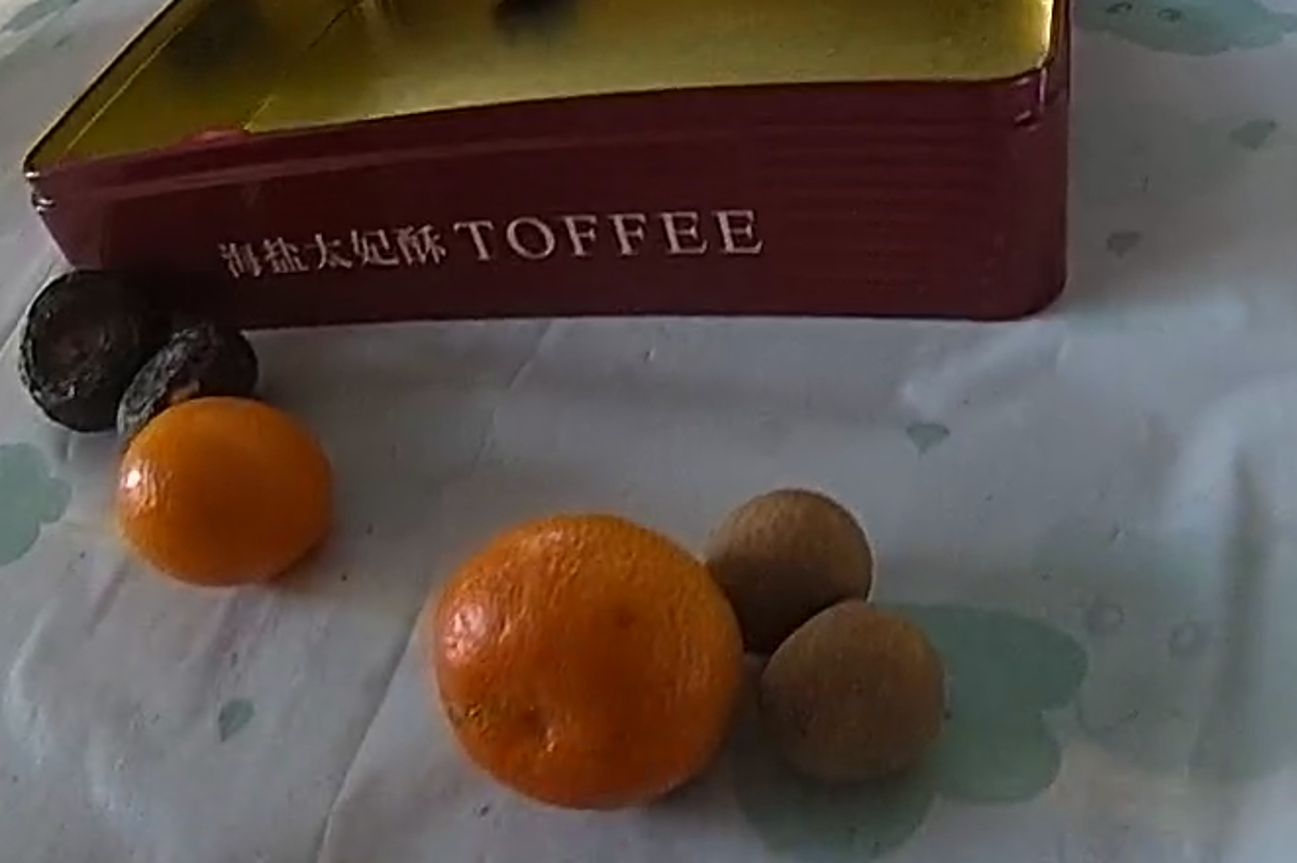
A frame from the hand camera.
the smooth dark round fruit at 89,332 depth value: 9.1 inches.
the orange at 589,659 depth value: 5.8 inches.
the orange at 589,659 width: 1.6 inches.
